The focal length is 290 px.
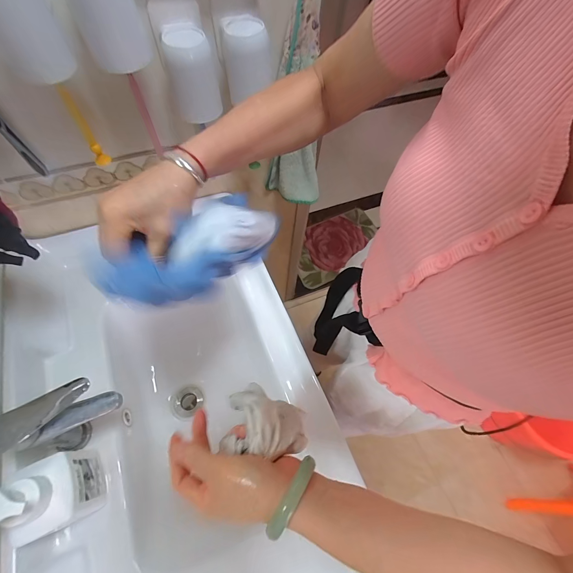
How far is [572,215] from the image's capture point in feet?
0.500

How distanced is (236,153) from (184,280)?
152mm

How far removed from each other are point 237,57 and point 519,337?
457 millimetres

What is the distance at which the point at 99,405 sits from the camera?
1.276ft

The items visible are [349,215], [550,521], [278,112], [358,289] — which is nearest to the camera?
[278,112]

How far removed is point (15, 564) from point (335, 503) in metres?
0.451

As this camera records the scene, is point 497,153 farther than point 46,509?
No

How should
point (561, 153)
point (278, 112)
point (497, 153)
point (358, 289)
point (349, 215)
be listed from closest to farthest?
point (561, 153), point (497, 153), point (278, 112), point (358, 289), point (349, 215)

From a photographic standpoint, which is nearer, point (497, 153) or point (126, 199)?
point (497, 153)

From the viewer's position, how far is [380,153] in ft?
6.470

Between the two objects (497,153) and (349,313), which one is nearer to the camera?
(497,153)

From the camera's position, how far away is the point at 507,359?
19.7 centimetres

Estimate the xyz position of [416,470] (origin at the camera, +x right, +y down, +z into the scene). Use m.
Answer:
(0.540, 0.763, 1.185)

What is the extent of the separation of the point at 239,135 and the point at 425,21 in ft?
0.603

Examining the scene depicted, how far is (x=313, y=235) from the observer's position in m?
1.603

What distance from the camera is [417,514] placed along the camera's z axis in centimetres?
24.1

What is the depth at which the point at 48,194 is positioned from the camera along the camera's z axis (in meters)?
0.534

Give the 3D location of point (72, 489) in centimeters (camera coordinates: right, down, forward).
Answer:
(-27.1, 25.7, 36.3)

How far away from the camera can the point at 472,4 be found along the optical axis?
0.186m

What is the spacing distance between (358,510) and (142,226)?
309 millimetres

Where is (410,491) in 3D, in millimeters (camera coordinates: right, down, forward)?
(492, 813, 1134)

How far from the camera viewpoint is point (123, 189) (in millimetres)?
256

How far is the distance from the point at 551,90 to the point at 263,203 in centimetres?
67.7
